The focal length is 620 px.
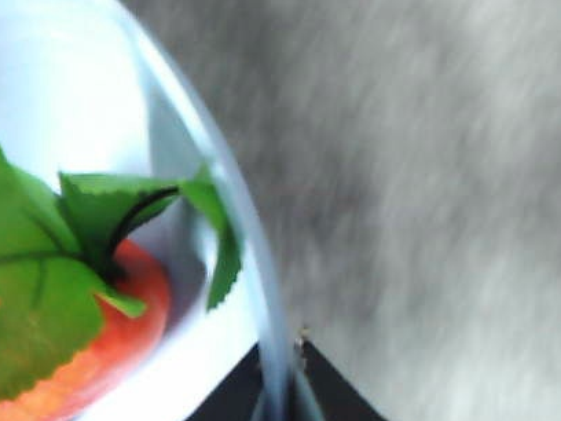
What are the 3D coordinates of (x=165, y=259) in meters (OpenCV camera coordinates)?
(-0.029, 0.012, 0.155)

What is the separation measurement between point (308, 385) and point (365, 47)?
0.110 metres

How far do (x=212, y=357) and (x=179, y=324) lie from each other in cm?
1.3

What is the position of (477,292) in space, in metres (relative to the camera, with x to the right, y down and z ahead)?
(0.053, 0.022, 0.166)

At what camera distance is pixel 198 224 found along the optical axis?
14.9 centimetres

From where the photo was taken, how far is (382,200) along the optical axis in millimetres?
179

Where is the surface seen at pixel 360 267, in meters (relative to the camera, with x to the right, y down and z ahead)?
(0.024, 0.017, 0.183)

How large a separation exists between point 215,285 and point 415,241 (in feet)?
0.233

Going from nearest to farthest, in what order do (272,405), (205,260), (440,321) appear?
(272,405), (205,260), (440,321)

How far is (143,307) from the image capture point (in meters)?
0.137

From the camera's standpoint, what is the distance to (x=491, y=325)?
16.5 centimetres

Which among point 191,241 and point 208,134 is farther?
point 191,241

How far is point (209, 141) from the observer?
0.352 ft

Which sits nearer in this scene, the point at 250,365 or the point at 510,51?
the point at 250,365

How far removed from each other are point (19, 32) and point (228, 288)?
0.092 meters

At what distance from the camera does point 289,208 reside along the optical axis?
19.5 cm

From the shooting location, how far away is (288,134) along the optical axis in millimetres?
195

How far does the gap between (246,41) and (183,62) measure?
26 mm

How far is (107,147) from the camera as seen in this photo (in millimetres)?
162

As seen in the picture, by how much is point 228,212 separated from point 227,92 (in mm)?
106

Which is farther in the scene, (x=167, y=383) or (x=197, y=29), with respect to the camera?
(x=197, y=29)

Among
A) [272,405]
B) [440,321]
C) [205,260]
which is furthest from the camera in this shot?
[440,321]

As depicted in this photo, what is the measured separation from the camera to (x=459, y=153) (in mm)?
168
